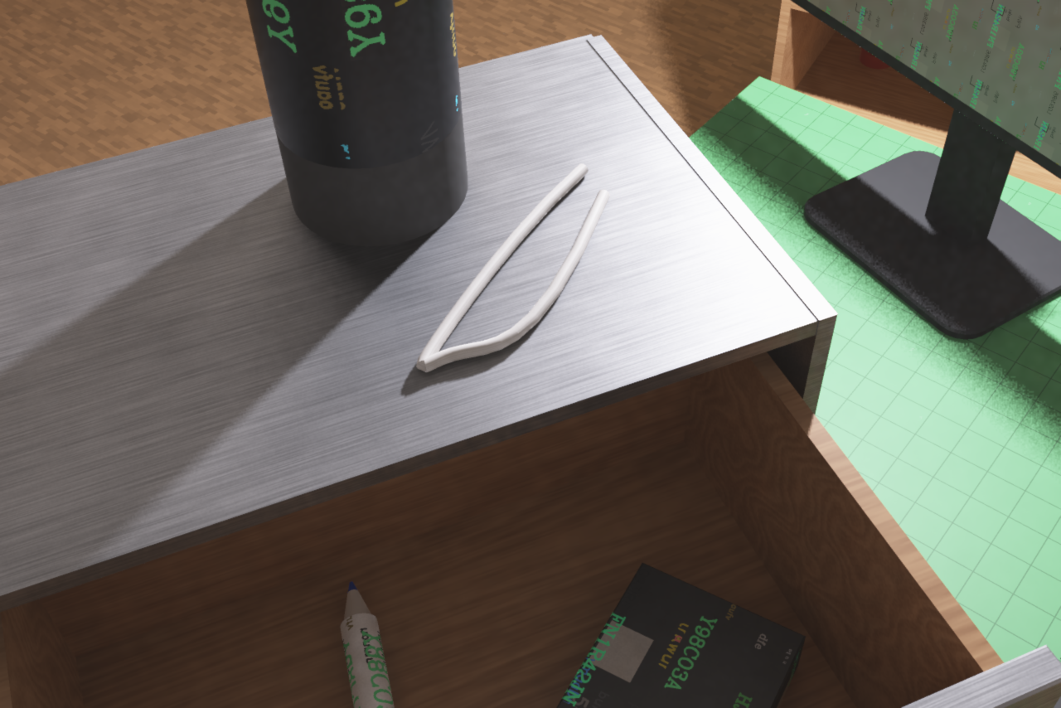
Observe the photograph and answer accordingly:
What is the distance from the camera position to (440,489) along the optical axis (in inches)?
21.20

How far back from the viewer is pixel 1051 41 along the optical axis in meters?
0.91

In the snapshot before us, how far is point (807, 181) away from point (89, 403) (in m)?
0.89

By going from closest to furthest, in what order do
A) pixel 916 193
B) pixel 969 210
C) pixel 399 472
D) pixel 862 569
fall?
pixel 399 472, pixel 862 569, pixel 969 210, pixel 916 193

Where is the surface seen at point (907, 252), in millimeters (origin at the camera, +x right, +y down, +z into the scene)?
(347, -93, 1096)

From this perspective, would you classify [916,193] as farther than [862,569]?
Yes

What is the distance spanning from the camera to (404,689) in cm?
50.3

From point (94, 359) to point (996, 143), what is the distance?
818mm

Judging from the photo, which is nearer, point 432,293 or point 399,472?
point 399,472

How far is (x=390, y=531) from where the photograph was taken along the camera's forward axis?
0.55 meters

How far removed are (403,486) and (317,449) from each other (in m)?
0.12

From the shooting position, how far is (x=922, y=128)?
5.399 feet

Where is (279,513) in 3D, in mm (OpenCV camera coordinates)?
(-85, 54, 405)

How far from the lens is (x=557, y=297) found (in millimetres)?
461

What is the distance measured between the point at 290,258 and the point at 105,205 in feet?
0.30

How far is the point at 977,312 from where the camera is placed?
40.98 inches

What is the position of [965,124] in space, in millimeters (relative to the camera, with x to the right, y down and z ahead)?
(379, -200, 1037)

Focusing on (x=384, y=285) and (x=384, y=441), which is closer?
(x=384, y=441)

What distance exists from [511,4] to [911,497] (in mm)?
1941

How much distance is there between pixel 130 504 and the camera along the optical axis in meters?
0.40

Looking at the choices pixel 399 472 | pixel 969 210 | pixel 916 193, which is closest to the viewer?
pixel 399 472

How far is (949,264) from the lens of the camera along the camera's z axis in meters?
1.08

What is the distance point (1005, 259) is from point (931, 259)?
6.6cm
